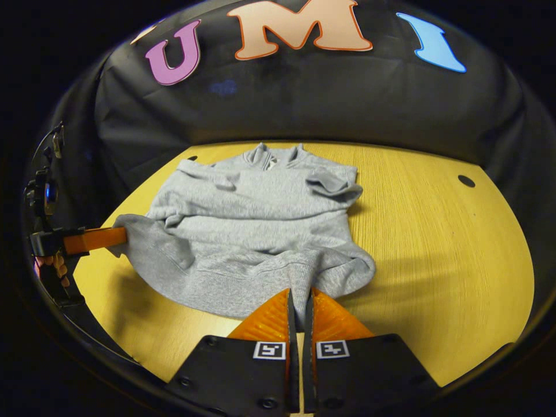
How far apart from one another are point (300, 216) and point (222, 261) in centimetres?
12.9

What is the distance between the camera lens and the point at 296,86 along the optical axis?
406 mm

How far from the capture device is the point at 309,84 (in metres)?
0.39

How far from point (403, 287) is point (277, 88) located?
0.58 meters

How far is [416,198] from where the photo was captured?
0.934 feet

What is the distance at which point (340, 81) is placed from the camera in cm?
36.0

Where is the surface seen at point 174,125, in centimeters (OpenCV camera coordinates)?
(-41.8, -36.6, 58.3)

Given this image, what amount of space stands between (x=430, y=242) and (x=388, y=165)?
24.8 centimetres

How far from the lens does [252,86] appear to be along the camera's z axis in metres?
0.43

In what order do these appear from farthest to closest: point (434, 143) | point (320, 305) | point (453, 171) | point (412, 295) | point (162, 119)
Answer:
1. point (162, 119)
2. point (434, 143)
3. point (453, 171)
4. point (412, 295)
5. point (320, 305)

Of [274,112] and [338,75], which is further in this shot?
[274,112]

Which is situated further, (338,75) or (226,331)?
(338,75)

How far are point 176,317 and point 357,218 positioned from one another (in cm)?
32.6

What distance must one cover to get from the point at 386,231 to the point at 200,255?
0.897 feet

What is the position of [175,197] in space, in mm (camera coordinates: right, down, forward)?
(-197, -25, 319)

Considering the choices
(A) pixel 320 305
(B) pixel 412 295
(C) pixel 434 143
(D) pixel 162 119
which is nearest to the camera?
(A) pixel 320 305

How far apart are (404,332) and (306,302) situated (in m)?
0.15

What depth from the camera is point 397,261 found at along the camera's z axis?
20.3 cm

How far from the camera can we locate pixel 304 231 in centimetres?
24.5

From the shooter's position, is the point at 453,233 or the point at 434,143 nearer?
the point at 453,233

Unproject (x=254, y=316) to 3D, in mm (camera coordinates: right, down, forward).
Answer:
(-16, 73, 93)

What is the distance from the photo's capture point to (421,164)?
37.1 centimetres

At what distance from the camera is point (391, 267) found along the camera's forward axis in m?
0.20
